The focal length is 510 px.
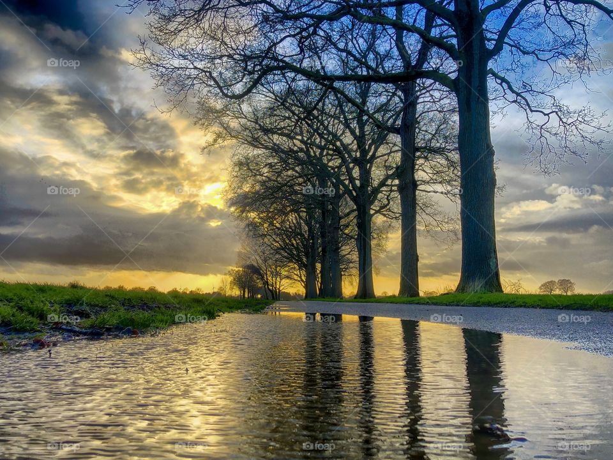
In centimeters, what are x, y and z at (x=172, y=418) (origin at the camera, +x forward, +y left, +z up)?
(260, 68, -97)

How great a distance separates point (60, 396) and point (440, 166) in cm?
2380

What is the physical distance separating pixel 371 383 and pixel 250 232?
97.6ft

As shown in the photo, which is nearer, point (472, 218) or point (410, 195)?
point (472, 218)

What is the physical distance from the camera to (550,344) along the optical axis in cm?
616

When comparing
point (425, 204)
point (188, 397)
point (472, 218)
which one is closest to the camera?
point (188, 397)

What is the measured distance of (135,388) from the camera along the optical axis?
334cm

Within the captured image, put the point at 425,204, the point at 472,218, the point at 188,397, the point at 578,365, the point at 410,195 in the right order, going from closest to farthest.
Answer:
the point at 188,397
the point at 578,365
the point at 472,218
the point at 410,195
the point at 425,204

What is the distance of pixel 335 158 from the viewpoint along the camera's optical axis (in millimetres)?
27125

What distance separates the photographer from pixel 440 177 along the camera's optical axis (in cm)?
2502

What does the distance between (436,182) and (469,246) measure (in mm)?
10445

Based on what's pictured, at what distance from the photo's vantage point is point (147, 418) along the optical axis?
2.61 meters

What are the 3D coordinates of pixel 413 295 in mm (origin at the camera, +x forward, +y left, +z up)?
(21625, -4552, -2786)

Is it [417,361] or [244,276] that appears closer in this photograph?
[417,361]

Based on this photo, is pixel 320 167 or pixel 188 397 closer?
pixel 188 397

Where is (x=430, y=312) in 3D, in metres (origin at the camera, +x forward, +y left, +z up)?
(12.66, -3.09, -2.04)

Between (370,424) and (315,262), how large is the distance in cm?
3695

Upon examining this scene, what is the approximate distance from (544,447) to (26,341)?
5902 mm

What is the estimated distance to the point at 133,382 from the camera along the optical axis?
3570mm

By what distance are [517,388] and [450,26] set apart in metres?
16.4

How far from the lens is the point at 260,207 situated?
964 inches

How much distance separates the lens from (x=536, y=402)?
3066 mm

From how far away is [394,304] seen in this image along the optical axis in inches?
705
